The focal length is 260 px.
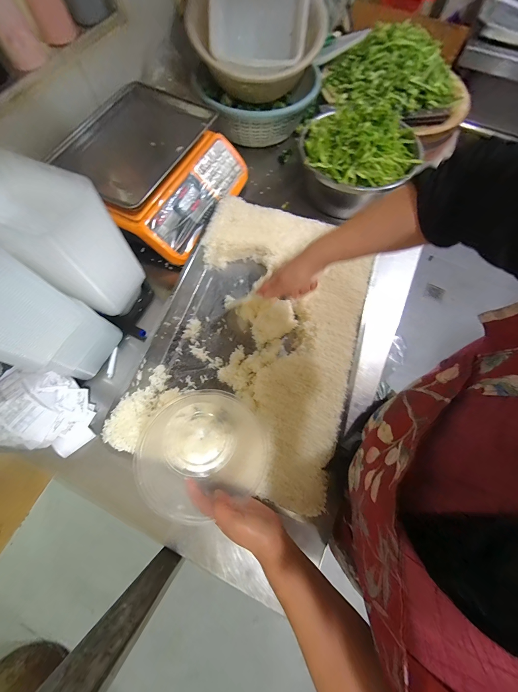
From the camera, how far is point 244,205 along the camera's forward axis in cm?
61.3

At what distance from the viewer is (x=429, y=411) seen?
216mm

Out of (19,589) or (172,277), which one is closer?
(172,277)

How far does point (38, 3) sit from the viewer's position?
0.470 metres

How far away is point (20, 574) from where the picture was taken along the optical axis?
3.605 feet

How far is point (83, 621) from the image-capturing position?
3.379ft

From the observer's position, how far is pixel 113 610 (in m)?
0.270

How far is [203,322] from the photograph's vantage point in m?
0.563

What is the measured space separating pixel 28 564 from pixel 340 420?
4.971 ft

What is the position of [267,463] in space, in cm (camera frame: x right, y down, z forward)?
(1.5, 19.0, 42.5)

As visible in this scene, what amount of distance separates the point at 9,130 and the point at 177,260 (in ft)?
1.249

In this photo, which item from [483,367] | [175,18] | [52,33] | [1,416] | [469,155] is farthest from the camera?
[175,18]

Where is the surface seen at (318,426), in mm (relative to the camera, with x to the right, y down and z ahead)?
(101, 136, 447)

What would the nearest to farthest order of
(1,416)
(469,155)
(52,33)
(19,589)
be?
(469,155)
(1,416)
(52,33)
(19,589)

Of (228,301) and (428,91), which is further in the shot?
(428,91)

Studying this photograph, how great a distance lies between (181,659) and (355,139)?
2.146m

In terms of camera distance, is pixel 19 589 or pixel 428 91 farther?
pixel 19 589

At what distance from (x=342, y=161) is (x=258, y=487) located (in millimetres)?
664

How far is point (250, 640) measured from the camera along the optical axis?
140.4cm

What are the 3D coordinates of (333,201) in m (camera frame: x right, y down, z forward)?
(0.186, -0.359, 0.653)

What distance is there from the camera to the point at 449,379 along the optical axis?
0.222 metres

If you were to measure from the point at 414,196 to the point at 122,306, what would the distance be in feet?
1.673

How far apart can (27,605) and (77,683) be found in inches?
56.54
